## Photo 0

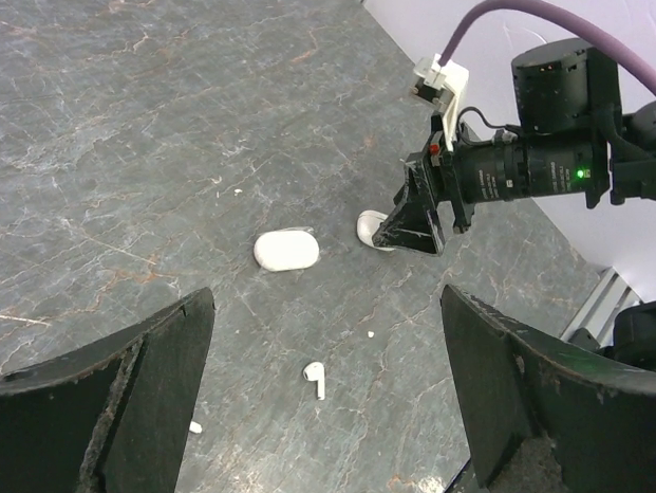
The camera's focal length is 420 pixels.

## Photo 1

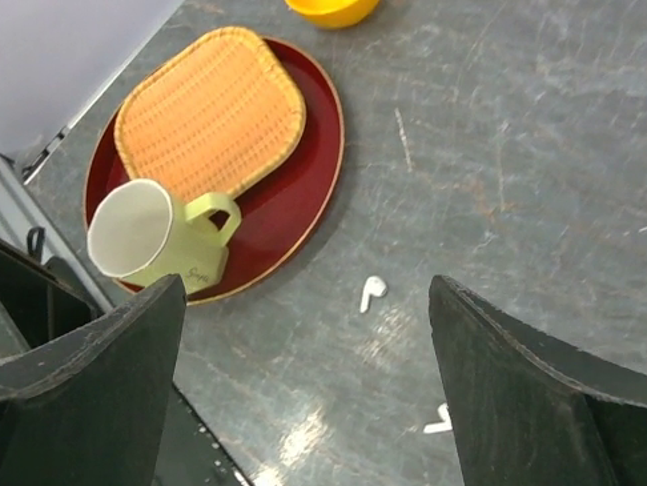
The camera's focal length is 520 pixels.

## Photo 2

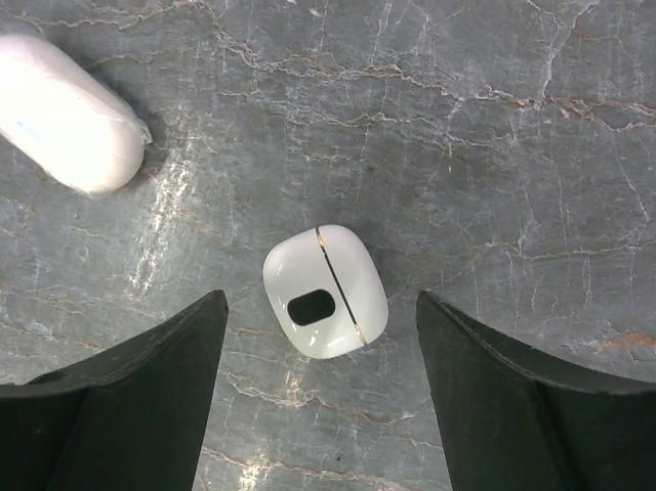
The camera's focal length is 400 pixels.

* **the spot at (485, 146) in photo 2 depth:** 16.6 centimetres
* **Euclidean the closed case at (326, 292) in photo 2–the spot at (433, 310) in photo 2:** 4.4 centimetres
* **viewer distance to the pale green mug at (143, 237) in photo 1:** 41.8 centimetres
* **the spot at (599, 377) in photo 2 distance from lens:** 7.2 centimetres
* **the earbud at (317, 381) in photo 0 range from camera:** 36.6 centimetres
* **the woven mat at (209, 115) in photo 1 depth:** 55.6 centimetres
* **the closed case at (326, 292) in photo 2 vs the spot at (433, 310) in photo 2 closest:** the spot at (433, 310) in photo 2
